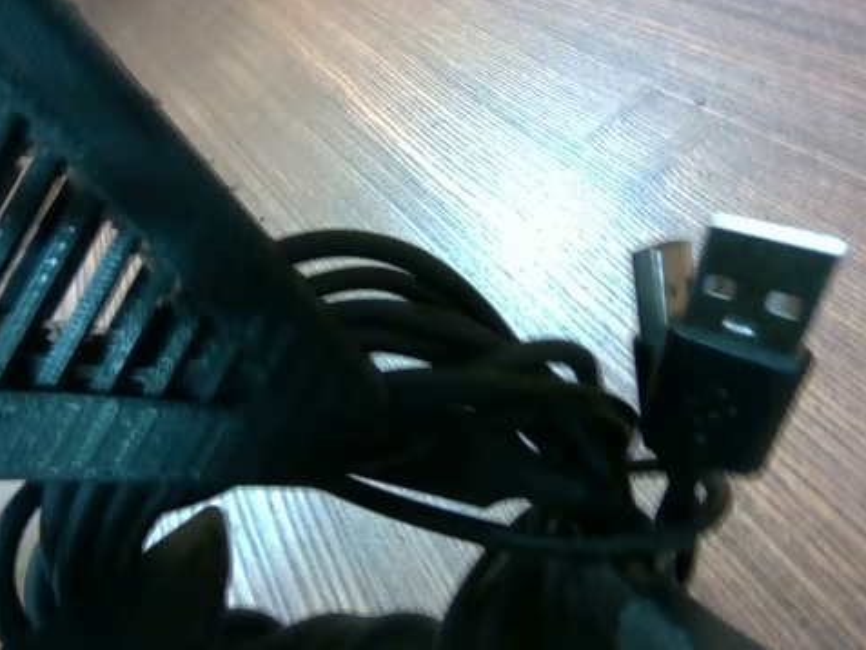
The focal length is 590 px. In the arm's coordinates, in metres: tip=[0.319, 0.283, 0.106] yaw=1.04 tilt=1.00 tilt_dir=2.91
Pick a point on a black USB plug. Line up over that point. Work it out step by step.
Black USB plug: pixel (723, 358)
Going straight down, the gripper lands at: (395, 538)
Gap right in the image ≈ 0.052 m
Gap up in the image ≈ 0.020 m
Image right, in the arm's axes = (cos(yaw), sin(yaw)) = (cos(1.04), sin(1.04)) = (0.506, 0.862)
Image up, in the arm's axes = (-sin(yaw), cos(yaw)) = (-0.862, 0.506)
Move = gap right * image right + gap up * image up = 0.052 * (0.506, 0.862) + 0.020 * (-0.862, 0.506) = (0.009, 0.055) m
Target = tip + move = (0.319, 0.283) + (0.009, 0.055) = (0.328, 0.338) m
Distance to move = sqrt(0.009^2 + 0.055^2) = 0.056 m
Lined up to begin with (within 0.02 m)? 0.056 >= 0.02, so no
